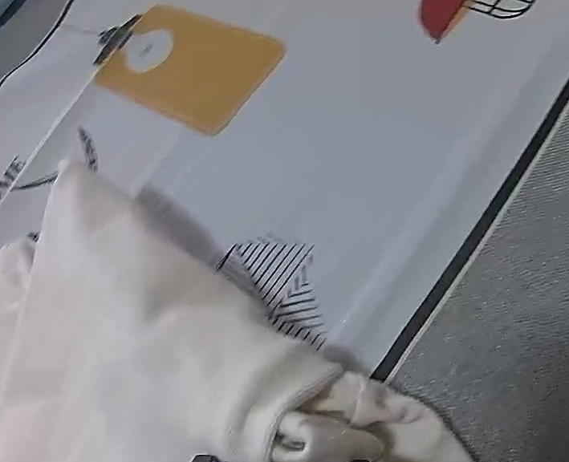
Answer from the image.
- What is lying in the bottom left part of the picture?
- A crumpled cream cloth
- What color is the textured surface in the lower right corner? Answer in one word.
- Grey
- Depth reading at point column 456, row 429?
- about 18 centimeters
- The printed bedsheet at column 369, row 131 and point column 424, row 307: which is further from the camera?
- the printed bedsheet at column 369, row 131
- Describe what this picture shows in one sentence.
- A crumpled cream cloth lies on a pale printed sheet with a dark border, decorated with a yellow board shape, striped shapes and part of a red design, with a grey textured surface beside it.
